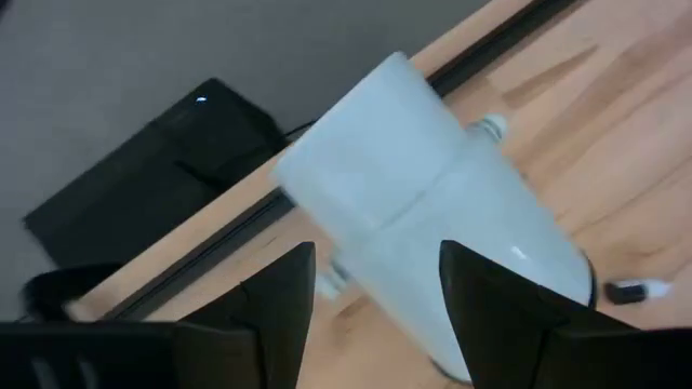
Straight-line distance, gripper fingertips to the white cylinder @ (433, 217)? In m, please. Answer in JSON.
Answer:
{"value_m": 0.045}
